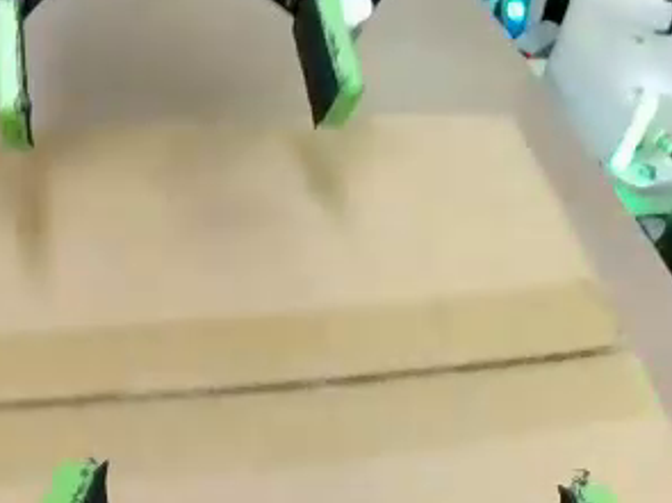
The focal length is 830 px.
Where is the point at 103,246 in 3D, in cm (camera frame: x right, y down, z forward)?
(-6.8, -0.2, 23.6)

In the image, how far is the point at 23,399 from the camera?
0.19 metres

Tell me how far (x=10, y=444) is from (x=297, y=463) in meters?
0.07

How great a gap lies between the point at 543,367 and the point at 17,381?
0.14 m

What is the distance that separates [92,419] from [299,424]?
0.168 ft

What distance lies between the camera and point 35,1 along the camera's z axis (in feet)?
0.75

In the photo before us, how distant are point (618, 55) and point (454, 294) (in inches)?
18.55

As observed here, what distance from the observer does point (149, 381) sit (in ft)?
0.67

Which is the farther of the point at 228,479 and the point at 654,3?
the point at 654,3

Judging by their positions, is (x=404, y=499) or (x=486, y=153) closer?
(x=404, y=499)

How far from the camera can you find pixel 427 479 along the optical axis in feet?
0.63

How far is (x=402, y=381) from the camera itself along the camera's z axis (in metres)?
0.21

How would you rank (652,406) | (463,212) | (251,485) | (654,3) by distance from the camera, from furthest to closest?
(654,3), (463,212), (652,406), (251,485)

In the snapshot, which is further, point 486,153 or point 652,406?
point 486,153

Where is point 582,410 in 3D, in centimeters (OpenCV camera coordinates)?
(6.6, 4.2, 21.1)

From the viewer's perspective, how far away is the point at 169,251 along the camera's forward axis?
0.24 meters

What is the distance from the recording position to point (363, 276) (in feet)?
0.78

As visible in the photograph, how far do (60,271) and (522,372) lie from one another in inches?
5.20

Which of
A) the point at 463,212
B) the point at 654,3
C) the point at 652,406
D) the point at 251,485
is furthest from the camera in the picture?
the point at 654,3

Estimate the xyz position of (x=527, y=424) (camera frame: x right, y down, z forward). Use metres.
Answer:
(0.050, 0.044, 0.207)

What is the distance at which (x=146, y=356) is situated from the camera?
208 mm

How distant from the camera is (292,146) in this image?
0.28m

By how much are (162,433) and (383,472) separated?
54 millimetres
